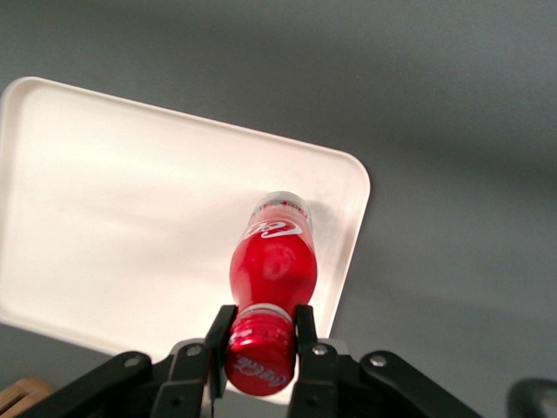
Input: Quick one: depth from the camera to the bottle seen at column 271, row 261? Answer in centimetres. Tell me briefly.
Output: Roughly 16cm.
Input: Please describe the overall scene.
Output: A pale rectangular tray with rounded corners rests on a plain grey surface. A black two-fingered gripper reaches in from the bottom of the view and has a red bottle with white lettering between its fingers. Part of a light brown object is visible at the lower left, and part of a dark, rounded object is visible at the lower right.
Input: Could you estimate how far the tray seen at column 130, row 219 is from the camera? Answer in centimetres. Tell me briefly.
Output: 35cm.
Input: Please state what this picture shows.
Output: The picture shows a black gripper holding a red bottle with white lettering over a pale tray on a grey surface.
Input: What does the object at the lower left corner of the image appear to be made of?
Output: It appears to be made of light brown wood.
